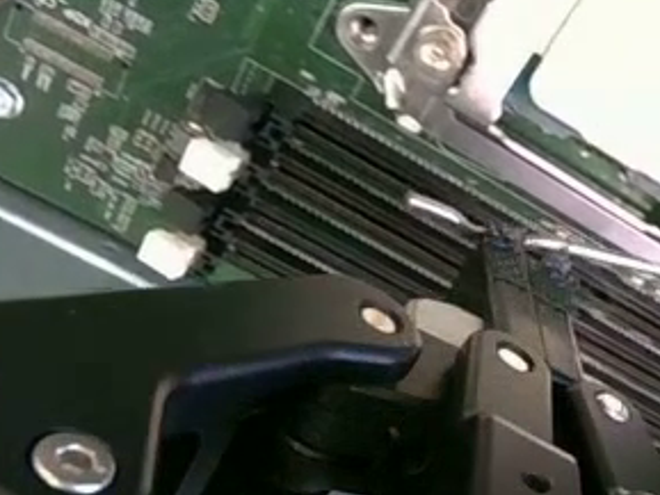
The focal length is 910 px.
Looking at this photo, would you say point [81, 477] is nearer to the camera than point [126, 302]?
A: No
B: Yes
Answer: B: Yes
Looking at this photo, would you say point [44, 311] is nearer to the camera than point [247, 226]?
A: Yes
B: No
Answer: A: Yes
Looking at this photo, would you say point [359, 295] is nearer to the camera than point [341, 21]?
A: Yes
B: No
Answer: A: Yes
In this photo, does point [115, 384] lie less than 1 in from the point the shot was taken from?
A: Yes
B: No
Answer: B: No
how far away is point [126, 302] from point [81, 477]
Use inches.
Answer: 1 in
